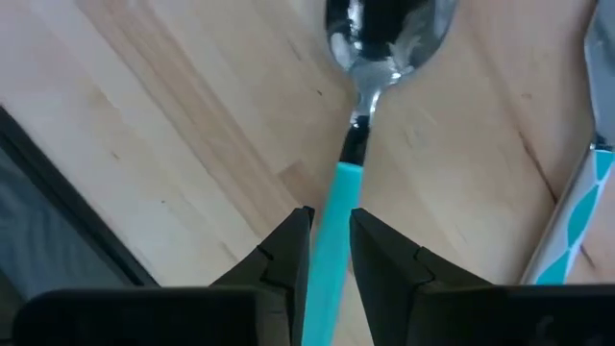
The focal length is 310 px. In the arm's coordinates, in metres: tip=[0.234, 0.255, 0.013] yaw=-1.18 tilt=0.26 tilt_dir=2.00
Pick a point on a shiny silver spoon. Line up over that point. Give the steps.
Shiny silver spoon: at (370, 91)
Where the gripper would land: (342, 207)
Error right in the image ≈ 0.007 m
Error up in the image ≈ 0.044 m
Image right, in the arm's axes = (cos(yaw), sin(yaw)) = (cos(-1.18), sin(-1.18)) = (0.381, -0.925)
Image up, in the arm's axes = (-sin(yaw), cos(yaw)) = (0.925, 0.381)
Move = error right × image right + error up × image up = 0.007 × (0.381, -0.925) + 0.044 × (0.925, 0.381) = (0.043, 0.010) m
Target = tip + move = (0.234, 0.255) + (0.043, 0.010) = (0.277, 0.265) m
Length of the move = √(0.043² + 0.010²) = 0.044 m
Lined up already (within 0.02 m)? 0.044 ≥ 0.02, so no
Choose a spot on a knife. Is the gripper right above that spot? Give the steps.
Knife: at (577, 215)
Where the gripper would land: (342, 207)
Error right in the image ≈ 0.080 m
Error up in the image ≈ 0.004 m
Image right, in the arm's axes = (cos(yaw), sin(yaw)) = (cos(-1.18), sin(-1.18)) = (0.381, -0.925)
Image up, in the arm's axes = (-sin(yaw), cos(yaw)) = (0.925, 0.381)
Move = error right × image right + error up × image up = 0.080 × (0.381, -0.925) + 0.004 × (0.925, 0.381) = (0.034, -0.072) m
Target = tip + move = (0.234, 0.255) + (0.034, -0.072) = (0.268, 0.183) m
Length of the move = √(0.034² + (-0.072)²) = 0.080 m
Lined up (within 0.02 m)? 0.080 ≥ 0.02, so no
